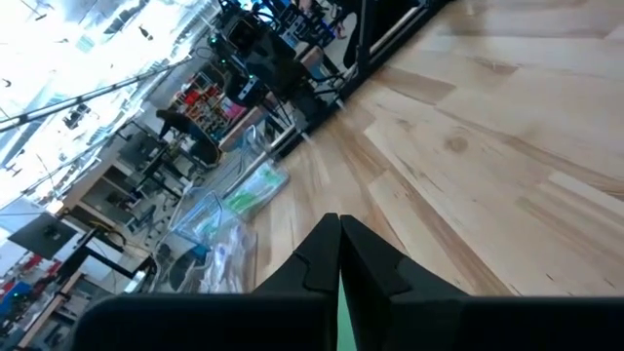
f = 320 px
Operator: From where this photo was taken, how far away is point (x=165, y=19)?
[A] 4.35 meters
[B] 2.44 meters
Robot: A
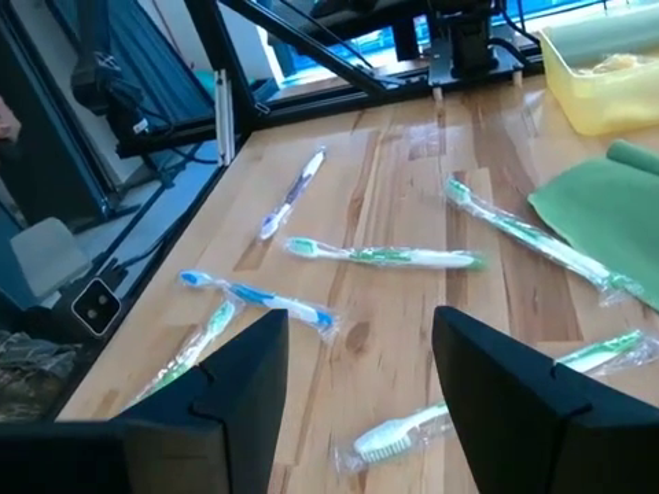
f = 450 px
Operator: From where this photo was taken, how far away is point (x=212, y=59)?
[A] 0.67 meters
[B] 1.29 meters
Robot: A
